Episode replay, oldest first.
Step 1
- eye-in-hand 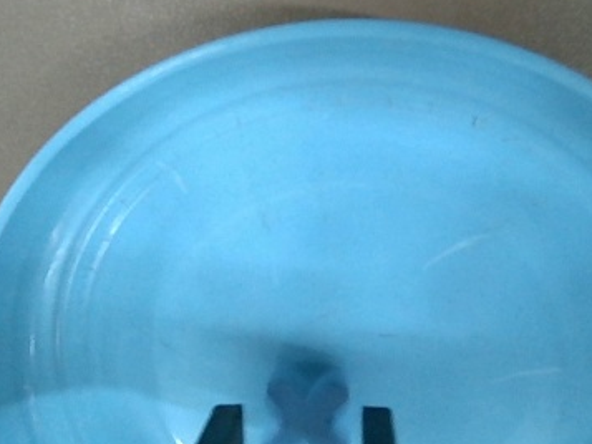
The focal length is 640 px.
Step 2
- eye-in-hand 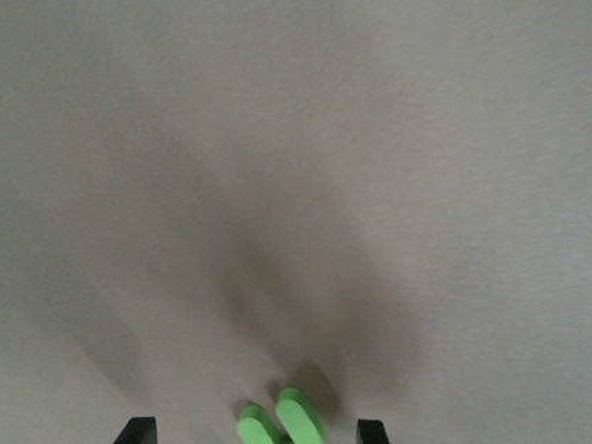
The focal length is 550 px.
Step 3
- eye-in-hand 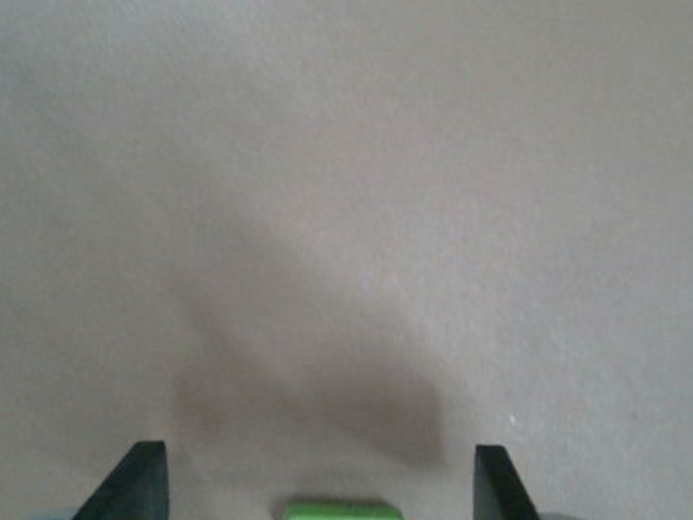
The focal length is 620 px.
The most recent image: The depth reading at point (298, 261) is 16 centimeters.
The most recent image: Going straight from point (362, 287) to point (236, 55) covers 7 centimeters.
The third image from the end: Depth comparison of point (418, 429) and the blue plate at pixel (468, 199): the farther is point (418, 429).
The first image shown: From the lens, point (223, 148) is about 15 centimeters away.
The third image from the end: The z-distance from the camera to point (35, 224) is 16 centimeters.
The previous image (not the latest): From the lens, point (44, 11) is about 16 centimeters away.
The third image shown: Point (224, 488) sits 16 centimeters from the camera.
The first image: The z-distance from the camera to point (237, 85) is 14 centimeters.
